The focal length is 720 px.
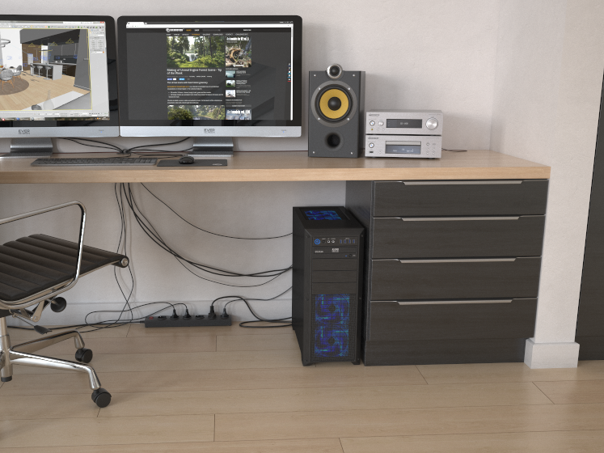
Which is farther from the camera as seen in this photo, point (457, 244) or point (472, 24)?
point (472, 24)

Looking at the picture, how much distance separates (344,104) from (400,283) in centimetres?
72

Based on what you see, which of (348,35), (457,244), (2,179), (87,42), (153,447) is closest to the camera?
(153,447)

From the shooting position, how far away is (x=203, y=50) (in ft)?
9.16

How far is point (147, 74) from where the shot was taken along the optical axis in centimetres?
280

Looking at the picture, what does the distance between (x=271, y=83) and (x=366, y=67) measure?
448mm

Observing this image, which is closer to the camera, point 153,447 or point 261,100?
point 153,447

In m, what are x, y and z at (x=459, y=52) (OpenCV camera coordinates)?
(0.65, -0.72, 3.04)

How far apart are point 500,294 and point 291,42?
1235mm

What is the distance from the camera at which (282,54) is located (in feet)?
9.19

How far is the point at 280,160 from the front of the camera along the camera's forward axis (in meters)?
2.70

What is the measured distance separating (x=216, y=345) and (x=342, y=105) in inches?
42.2

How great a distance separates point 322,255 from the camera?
2571 millimetres

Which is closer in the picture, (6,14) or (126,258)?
(126,258)

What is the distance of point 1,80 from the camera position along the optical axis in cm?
271

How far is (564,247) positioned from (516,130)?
52 centimetres

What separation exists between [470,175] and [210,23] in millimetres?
1143

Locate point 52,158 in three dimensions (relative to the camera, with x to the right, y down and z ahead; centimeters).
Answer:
(-97, -26, 274)

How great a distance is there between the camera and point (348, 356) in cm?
266

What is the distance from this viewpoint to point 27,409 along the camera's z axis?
2.28 metres

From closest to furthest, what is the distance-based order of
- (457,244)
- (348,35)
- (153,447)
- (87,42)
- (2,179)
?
(153,447) < (2,179) < (457,244) < (87,42) < (348,35)

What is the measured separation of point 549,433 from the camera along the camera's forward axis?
220 centimetres

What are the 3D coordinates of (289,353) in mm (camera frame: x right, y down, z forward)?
(-48, 498, 2804)
